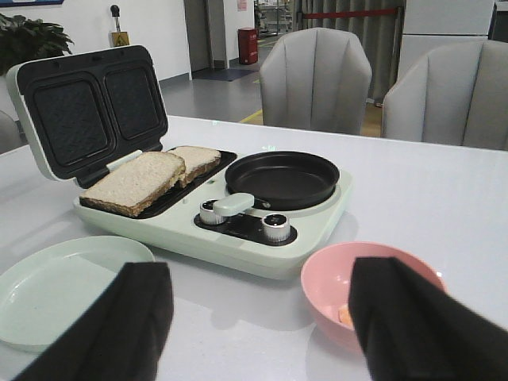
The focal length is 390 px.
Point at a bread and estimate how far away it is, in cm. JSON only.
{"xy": [129, 190], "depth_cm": 53.7}
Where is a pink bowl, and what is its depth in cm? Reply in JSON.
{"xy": [325, 275], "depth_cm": 41.6}
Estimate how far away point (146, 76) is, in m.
0.70
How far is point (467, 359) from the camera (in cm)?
6.6
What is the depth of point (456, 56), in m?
1.22
